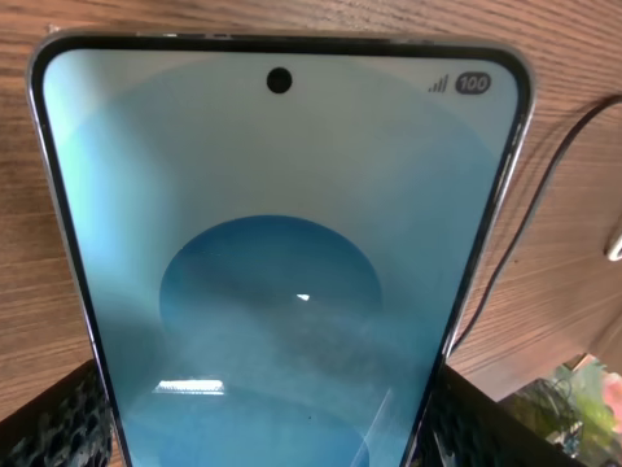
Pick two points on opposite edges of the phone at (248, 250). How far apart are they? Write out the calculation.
Physical span ≈ 6.7 cm
Endpoints: (66, 248), (479, 254)
Span in the image = sqrt((479 - 66)^2 + (254 - 248)^2) = 413 px
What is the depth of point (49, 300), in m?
0.120
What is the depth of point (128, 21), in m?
0.090
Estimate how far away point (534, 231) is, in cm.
27.8
